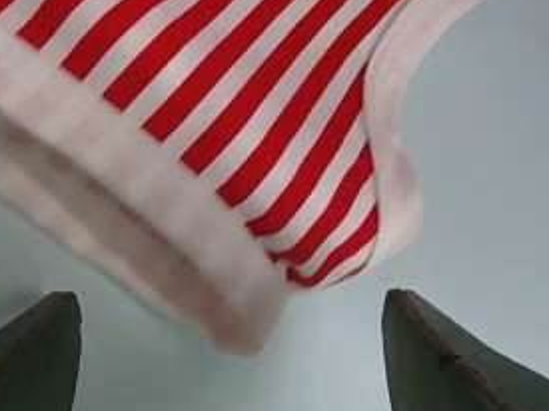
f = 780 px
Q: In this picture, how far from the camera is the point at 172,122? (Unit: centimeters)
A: Around 15.8 centimeters
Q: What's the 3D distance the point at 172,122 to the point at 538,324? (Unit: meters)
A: Around 0.119 meters
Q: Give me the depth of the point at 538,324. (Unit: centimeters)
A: Around 21.4 centimeters
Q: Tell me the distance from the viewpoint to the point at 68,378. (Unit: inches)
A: Around 5.3 inches
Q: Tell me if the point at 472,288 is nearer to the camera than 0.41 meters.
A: Yes
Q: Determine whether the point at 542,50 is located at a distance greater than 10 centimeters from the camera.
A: Yes
